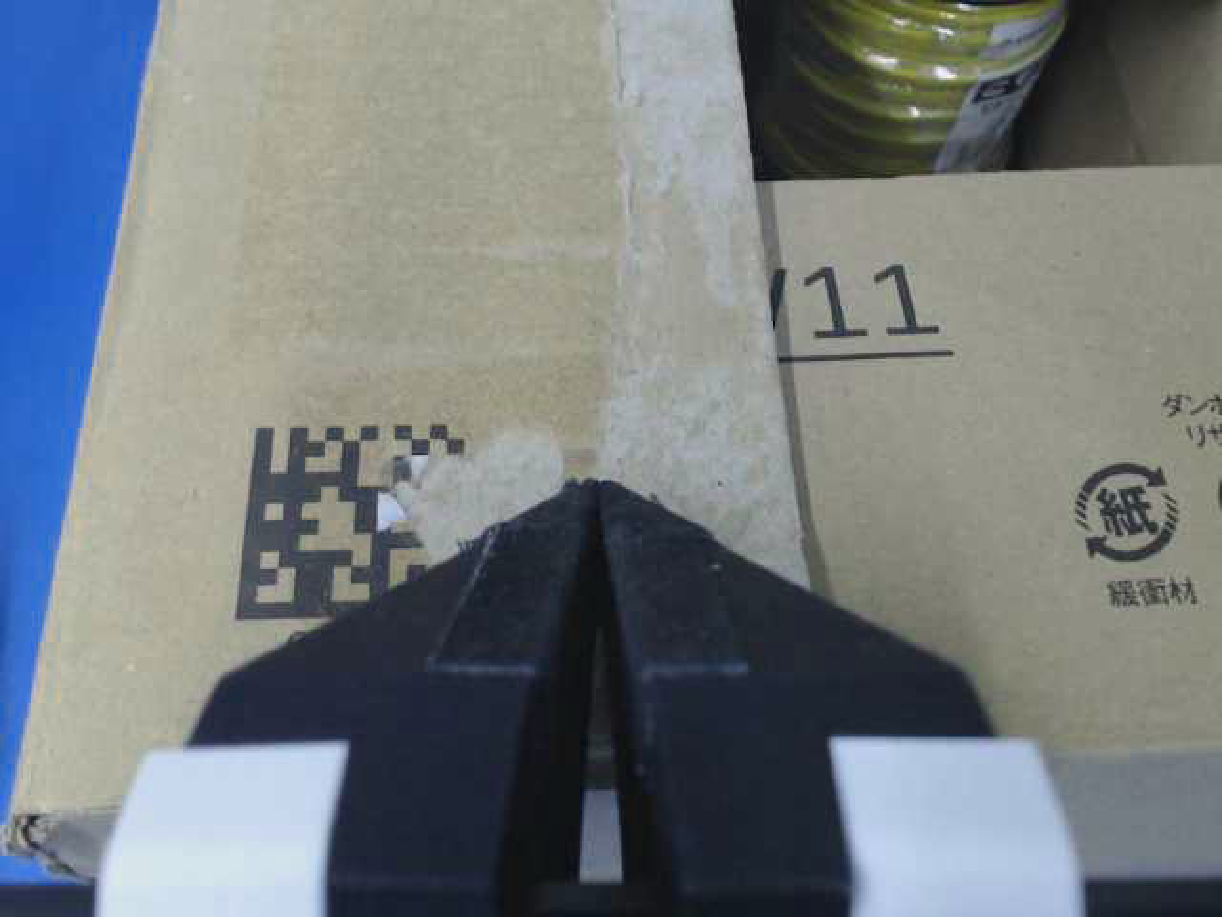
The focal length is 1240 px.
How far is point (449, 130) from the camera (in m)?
0.17
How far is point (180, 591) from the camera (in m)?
0.14
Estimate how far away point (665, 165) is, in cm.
16.9
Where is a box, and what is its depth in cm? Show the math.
Pixel: (440, 276)
Edges: (83, 437), (785, 437)
Size in pixels = 785 - 83 = 702 px
Real size ~ 8.7 cm
Distance from the camera = focal length * real size / size in pixels = 1240 * 8.7 / 702 = 15.4 cm
